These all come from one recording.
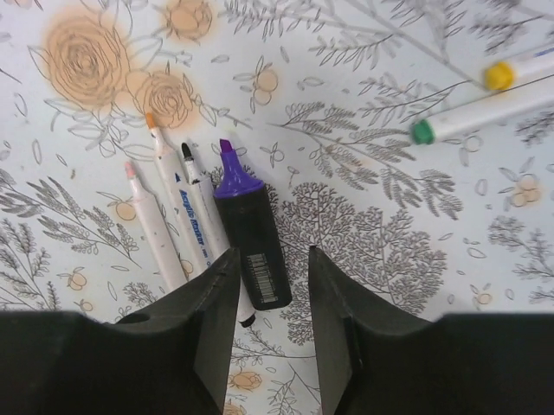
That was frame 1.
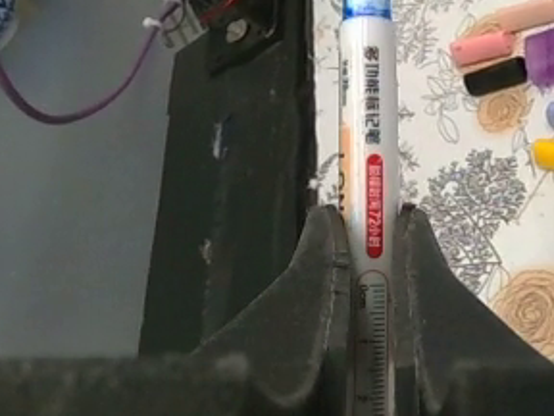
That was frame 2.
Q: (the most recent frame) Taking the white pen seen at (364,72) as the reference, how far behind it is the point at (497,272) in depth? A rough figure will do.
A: 184 millimetres
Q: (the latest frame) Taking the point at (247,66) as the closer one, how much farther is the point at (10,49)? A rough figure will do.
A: 363 millimetres
